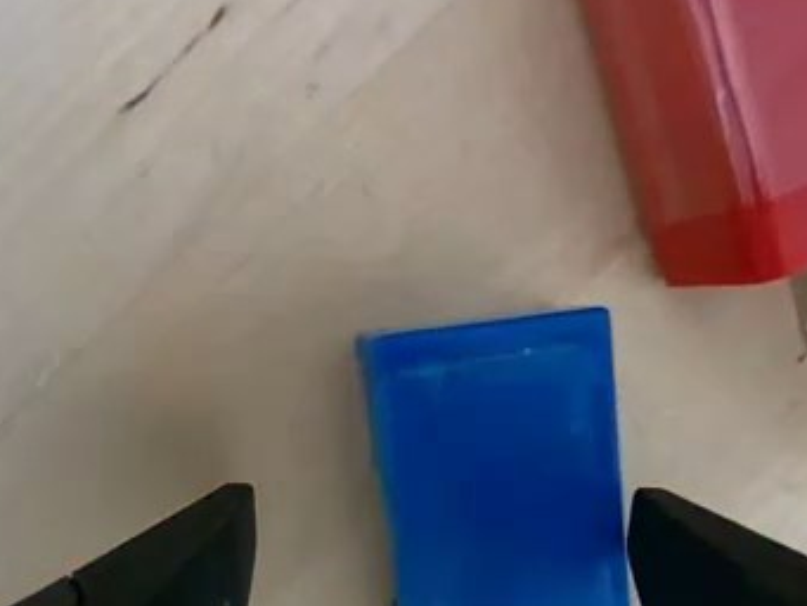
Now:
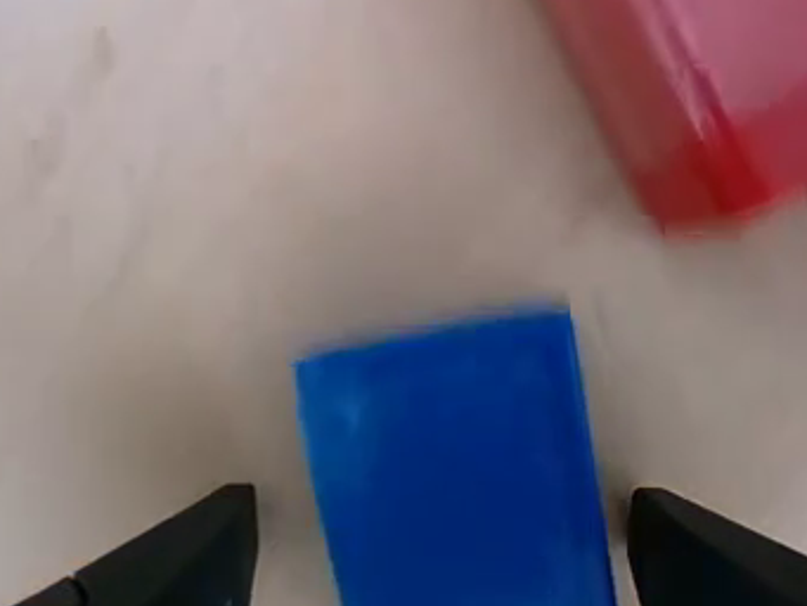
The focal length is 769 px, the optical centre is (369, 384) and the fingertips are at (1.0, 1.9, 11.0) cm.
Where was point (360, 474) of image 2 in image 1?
[422, 440]
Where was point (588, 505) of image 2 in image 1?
[608, 492]
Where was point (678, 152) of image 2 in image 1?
[717, 218]
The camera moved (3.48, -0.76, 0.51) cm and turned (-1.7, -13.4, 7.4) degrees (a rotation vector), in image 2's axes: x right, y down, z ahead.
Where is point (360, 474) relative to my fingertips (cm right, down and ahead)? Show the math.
In image 1: (422, 440)
Lens distortion: small
Corrected for the turn = (422, 440) rotated by (1.7, 13.4, -7.4) degrees = (614, 400)
Parallax in x = 614 − 360 = 254 px
Pixels from centre = 614 − 369 = 245 px
Depth = (focal length × move right − pixels from centre × move ahead) / parallax = (769 × 3.48 − 245 × 0.51) / 254 = (2676.12 − 124.95) / 254 = 2551.17 / 254 = 10.0 cm
Right of the camera = (x − centre x) × depth / focal length = (360 − 369) × 10.0 / 769 = -0.1 cm
Down from the camera = (y − centre y) × depth / focal length = (474 − 384) × 10.0 / 769 = 1.2 cm
Offset = (right, down, depth) − fingertips = (-0.1, 1.2, 10.0) − (1.0, 1.9, 11.0) = (-1.1, -0.7, -1.0) cm
Between the fingers? yes
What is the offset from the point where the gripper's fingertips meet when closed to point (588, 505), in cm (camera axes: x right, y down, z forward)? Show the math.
In image 1: (608, 492)
Lens distortion: small
Corrected for the turn = (608, 492) rotated by (1.7, 13.4, -7.4) degrees = (836, 432)
Parallax in x = 836 − 588 = 248 px
Pixels from centre = 836 − 369 = 467 px
Depth = (focal length × move right − pixels from centre × move ahead) / parallax = (769 × 3.48 − 467 × 0.51) / 248 = (2676.12 − 238.17) / 248 = 2437.95 / 248 = 9.8 cm
Right of the camera = (x − centre x) × depth / focal length = (588 − 369) × 9.8 / 769 = 2.8 cm
Down from the camera = (y − centre y) × depth / focal length = (505 − 384) × 9.8 / 769 = 1.5 cm
Offset = (right, down, depth) − fingertips = (2.8, 1.5, 9.8) − (1.0, 1.9, 11.0) = (1.8, -0.4, -1.2) cm
Between the fingers? yes
